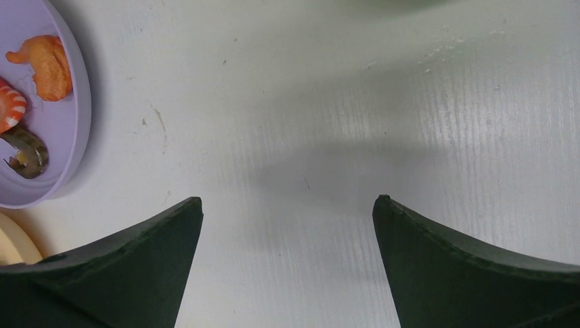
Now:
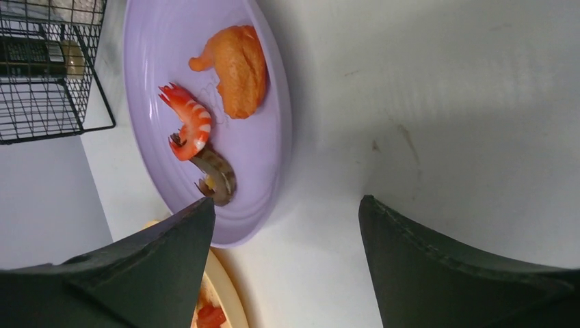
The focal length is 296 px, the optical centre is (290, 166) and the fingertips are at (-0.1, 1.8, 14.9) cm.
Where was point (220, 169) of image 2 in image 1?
[32, 144]
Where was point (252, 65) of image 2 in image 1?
[62, 64]
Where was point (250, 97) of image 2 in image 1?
[60, 86]
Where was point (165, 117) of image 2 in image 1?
out of view
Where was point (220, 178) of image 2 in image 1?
[32, 152]
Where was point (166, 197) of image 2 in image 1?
out of view
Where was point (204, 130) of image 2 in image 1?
[18, 111]
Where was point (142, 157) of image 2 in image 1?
out of view
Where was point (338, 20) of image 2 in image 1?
[123, 46]
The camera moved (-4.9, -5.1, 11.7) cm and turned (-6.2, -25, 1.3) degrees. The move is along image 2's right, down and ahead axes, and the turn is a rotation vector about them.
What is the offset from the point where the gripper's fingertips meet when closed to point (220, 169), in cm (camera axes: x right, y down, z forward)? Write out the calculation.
Match in image 1: (32, 144)
Lens distortion: small
Without the rotation = (32, 144) rotated by (6.2, 25, -1.3) degrees = (203, 123)
Parallax in y = 123 − 169 = -46 px
Pixels from centre = 123 − 166 = -43 px
Depth = (focal length × move down − pixels from centre × move ahead) ÷ parallax = (296 × (-5.1) − (-43) × 11.7) ÷ (-46) = (-1509.6 − (-503.1)) ÷ (-46) = -1006.5 ÷ (-46) = 21.9 cm
Right of the camera = (x − centre x) × depth ÷ focal length = (220 − 290) × 21.9 ÷ 296 = -5.2 cm
Down from the camera = (y − centre y) × depth ÷ focal length = (169 − 166) × 21.9 ÷ 296 = 0.2 cm
Offset = (right, down, depth) − fingertips = (-5.2, 0.2, 21.9) − (-0.1, 1.8, 14.9) = (-5.1, -1.6, 7.0) cm
If I closed now, would that point be between the fingertips? no
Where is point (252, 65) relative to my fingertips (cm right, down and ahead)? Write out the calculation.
Match in image 1: (62, 64)
Lens distortion: small
Without the rotation = (62, 64) rotated by (6.2, 25, -1.3) degrees = (217, 54)
Parallax in x = 217 − 252 = -35 px
Pixels from centre = 217 − 290 = -73 px
Depth = (focal length × move right − pixels from centre × move ahead) ÷ parallax = (296 × (-4.9) − (-73) × 11.7) ÷ (-35) = (-1450.4 − (-854.1)) ÷ (-35) = -596.3 ÷ (-35) = 17.0 cm
Right of the camera = (x − centre x) × depth ÷ focal length = (252 − 290) × 17.0 ÷ 296 = -2.2 cm
Down from the camera = (y − centre y) × depth ÷ focal length = (65 − 166) × 17.0 ÷ 296 = -5.8 cm
Offset = (right, down, depth) − fingertips = (-2.2, -5.8, 17.0) − (-0.1, 1.8, 14.9) = (-2.1, -7.6, 2.1) cm
If I closed now, would that point be between the fingertips? no
